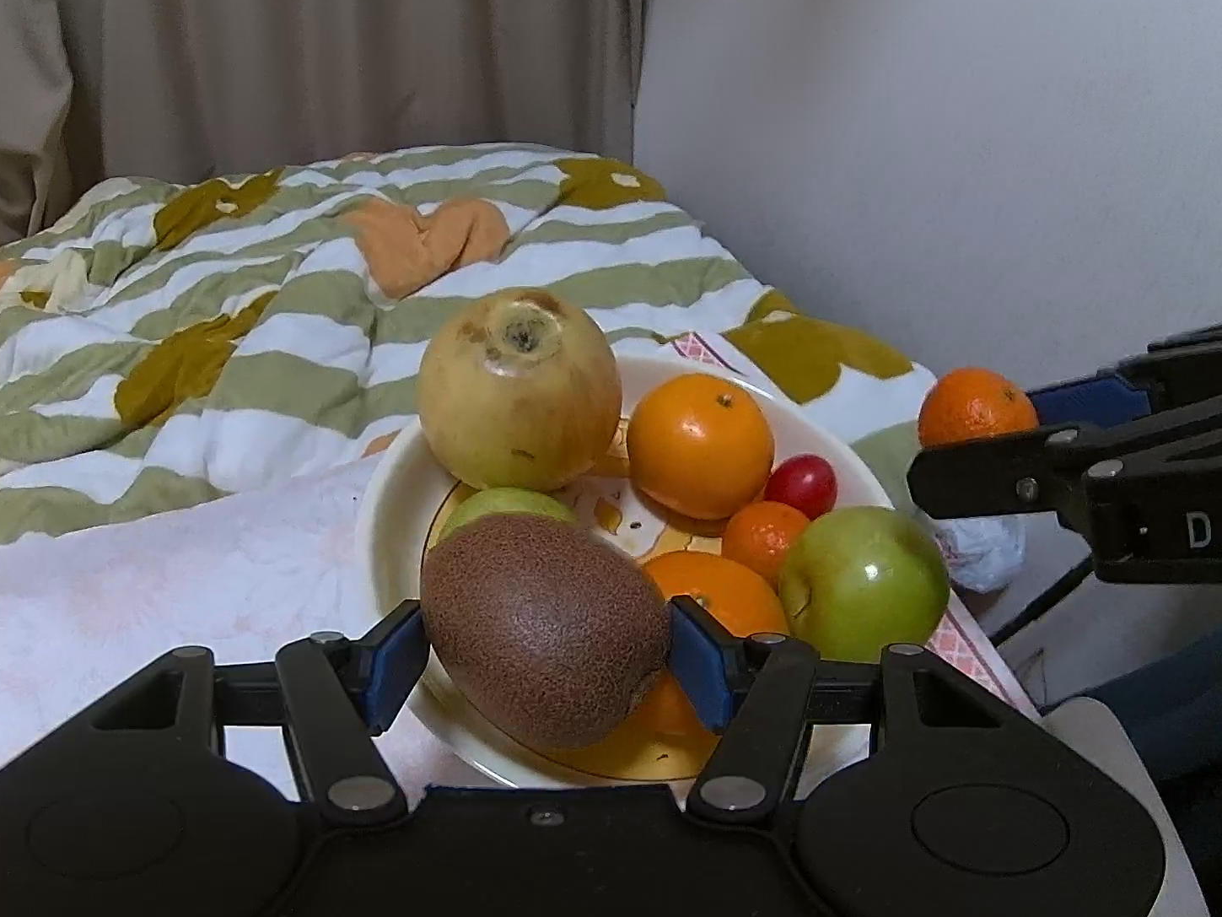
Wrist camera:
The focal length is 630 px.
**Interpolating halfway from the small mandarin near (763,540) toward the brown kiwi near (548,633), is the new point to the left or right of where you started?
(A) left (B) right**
(A)

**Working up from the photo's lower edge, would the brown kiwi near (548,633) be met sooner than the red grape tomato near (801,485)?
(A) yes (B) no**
(A)

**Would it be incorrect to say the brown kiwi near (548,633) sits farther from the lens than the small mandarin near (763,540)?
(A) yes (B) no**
(A)

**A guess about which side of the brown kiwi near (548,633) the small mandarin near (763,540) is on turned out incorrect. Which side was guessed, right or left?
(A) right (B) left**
(B)

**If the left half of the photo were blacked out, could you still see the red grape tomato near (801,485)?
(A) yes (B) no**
(A)

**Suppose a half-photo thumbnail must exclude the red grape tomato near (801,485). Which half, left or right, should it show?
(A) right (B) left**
(B)

